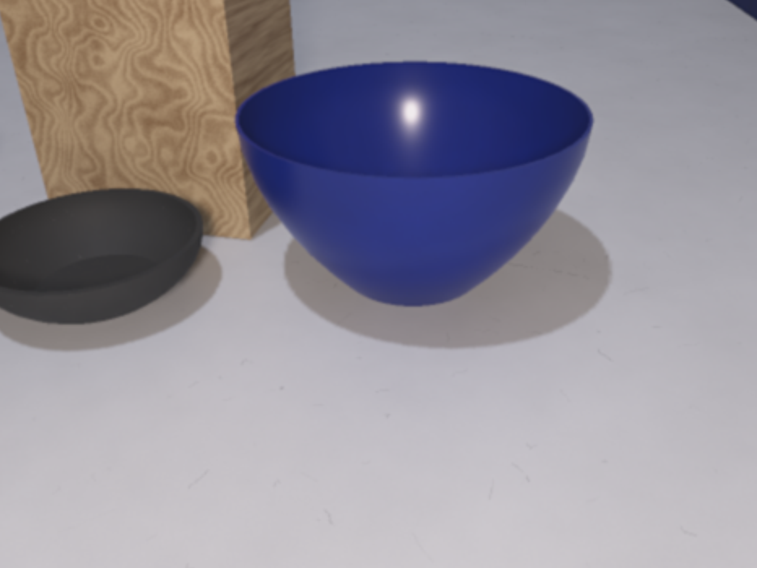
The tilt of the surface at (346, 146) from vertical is 27 degrees.
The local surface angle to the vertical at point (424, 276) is 33 degrees.
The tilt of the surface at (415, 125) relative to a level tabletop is 66 degrees.
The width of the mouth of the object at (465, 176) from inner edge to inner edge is 13 cm.
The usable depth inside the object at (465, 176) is 7 cm.
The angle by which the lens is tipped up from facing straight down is 58 degrees.
